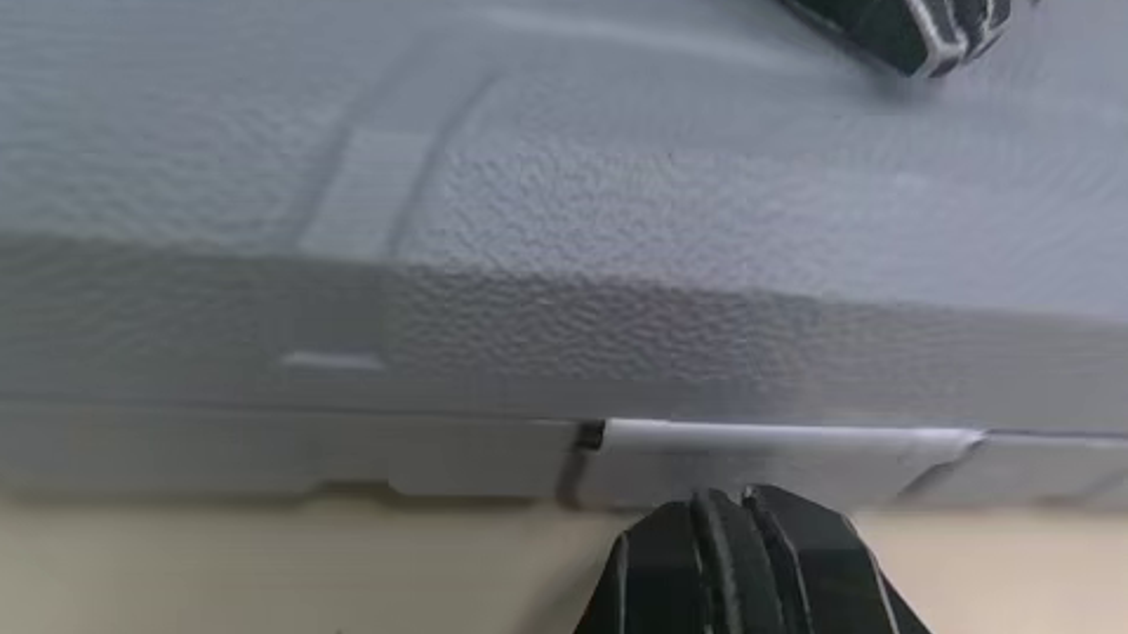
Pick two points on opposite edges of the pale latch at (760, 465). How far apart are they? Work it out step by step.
True span ≈ 4.2 cm
Endpoints: (573, 465), (945, 465)
Apparent span = 945 - 573 = 372 px
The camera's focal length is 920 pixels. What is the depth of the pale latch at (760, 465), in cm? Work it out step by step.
Distance = focal length * true span / apparent span = 920 * 4.2 / 372 = 10.4 cm
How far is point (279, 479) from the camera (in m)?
0.096
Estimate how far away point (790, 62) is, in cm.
9.1
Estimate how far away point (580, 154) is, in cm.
7.5
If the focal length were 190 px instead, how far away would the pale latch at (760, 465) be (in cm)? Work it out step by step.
Distance = focal length * true span / apparent span = 190 * 4.2 / 372 = 2.1 cm
